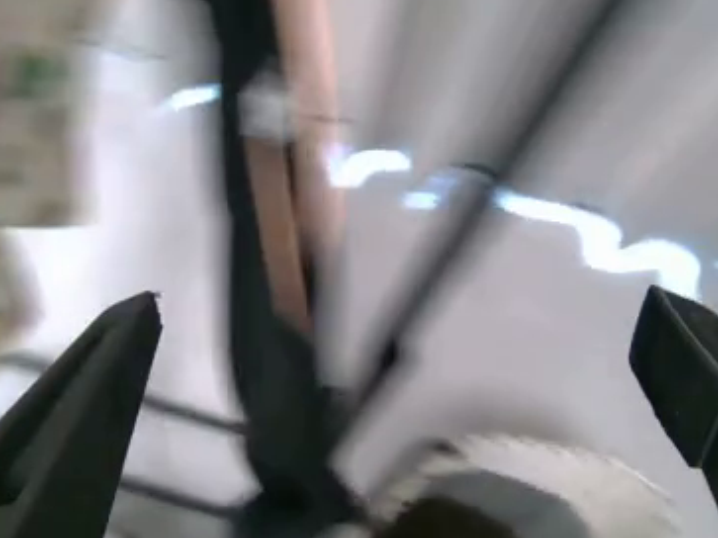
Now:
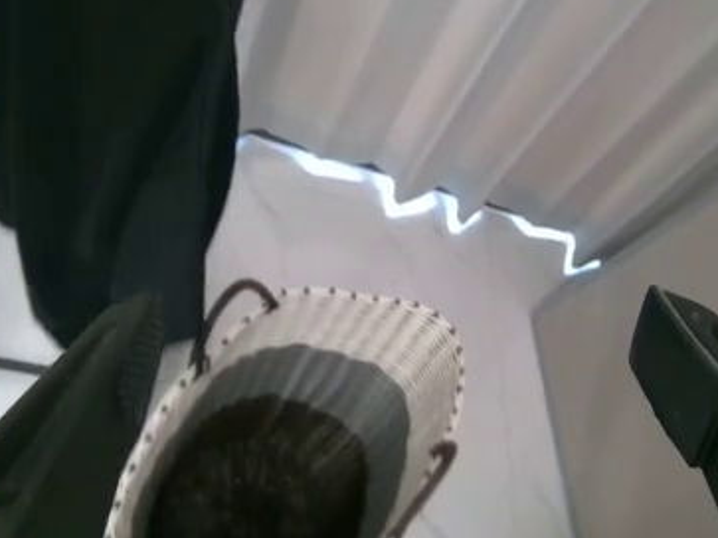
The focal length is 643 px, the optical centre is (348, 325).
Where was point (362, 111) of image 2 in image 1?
[585, 154]
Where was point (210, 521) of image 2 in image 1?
out of view
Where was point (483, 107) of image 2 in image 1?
out of view
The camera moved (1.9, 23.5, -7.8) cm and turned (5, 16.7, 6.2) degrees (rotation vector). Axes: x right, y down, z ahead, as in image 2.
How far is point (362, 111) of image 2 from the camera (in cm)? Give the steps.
In image 1: (585, 154)
Lens distortion: small
Without the rotation = (585, 154) rotated by (-5, -16.7, -6.2) degrees = (370, 208)
Parallax in y = 208 - 111 = 97 px
Pixels from centre = 208 - 325 = -117 px
Depth = (focal length · move down - pixels from centre · move ahead) / parallax = (643 · 23.5 - (-117) · (-7.8)) / 97 = (15110.5 - 912.6) / 97 = 14197.9 / 97 = 146.4 cm
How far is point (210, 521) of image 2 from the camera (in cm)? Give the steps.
In image 1: out of view, so can't triangulate
Estimated depth ≈ 110.0 cm
